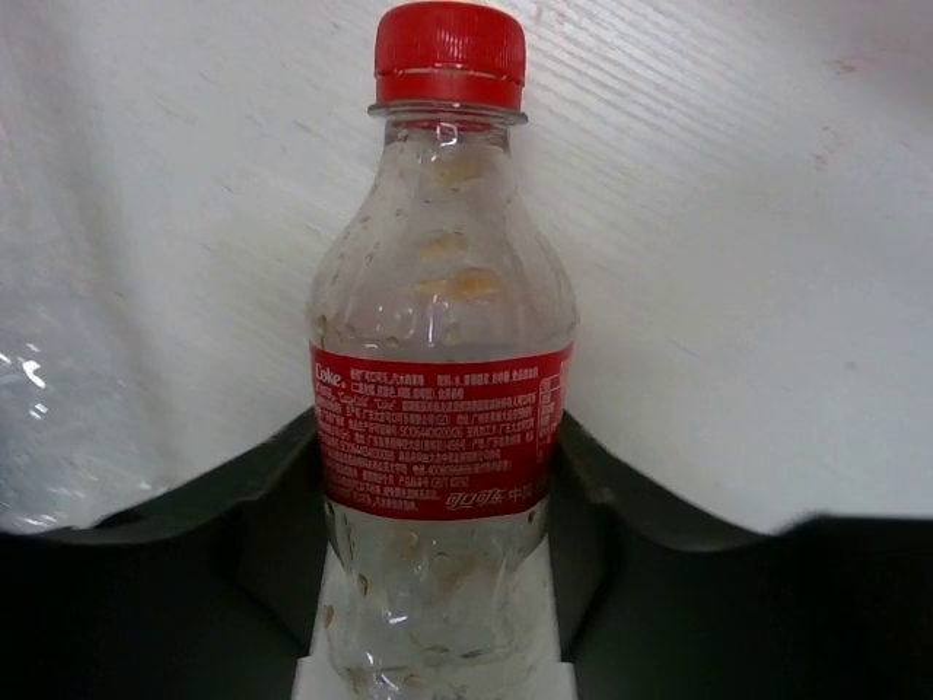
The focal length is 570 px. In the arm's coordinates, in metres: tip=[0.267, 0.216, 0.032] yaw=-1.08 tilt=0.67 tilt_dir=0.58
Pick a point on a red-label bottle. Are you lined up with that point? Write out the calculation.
Red-label bottle: pixel (438, 365)
Spot straight below the gripper: (442, 422)
Gap right in the picture ≈ 0.003 m
Gap up in the picture ≈ 0.025 m
Picture right, in the arm's axes = (cos(yaw), sin(yaw)) = (cos(-1.08), sin(-1.08)) = (0.471, -0.882)
Picture up, in the arm's axes = (-sin(yaw), cos(yaw)) = (0.882, 0.471)
Move = gap right × picture right + gap up × picture up = 0.003 × (0.471, -0.882) + 0.025 × (0.882, 0.471) = (0.023, 0.009) m
New position = tip + move = (0.267, 0.216) + (0.023, 0.009) = (0.290, 0.225) m
Length of the move = √(0.023² + 0.009²) = 0.025 m
Lined up (within 0.02 m)? 0.025 ≥ 0.02, so no
